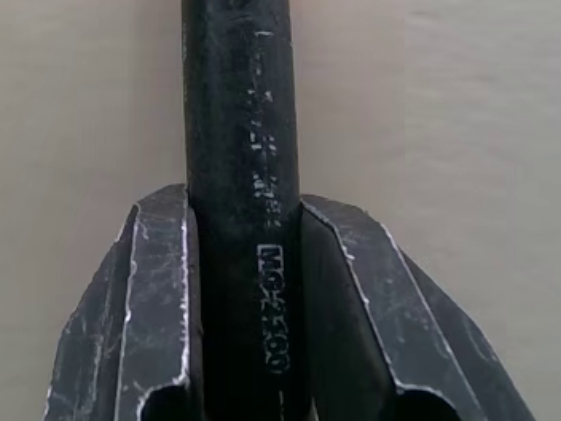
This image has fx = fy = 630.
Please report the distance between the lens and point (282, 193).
around 9.0cm

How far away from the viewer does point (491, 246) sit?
around 11.5cm

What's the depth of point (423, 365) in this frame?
around 6.5cm

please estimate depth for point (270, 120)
around 9.1cm

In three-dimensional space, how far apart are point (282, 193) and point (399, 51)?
around 4.3cm

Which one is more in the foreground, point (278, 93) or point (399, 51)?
point (278, 93)

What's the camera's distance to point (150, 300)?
around 6.8cm

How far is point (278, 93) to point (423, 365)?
around 4.4cm

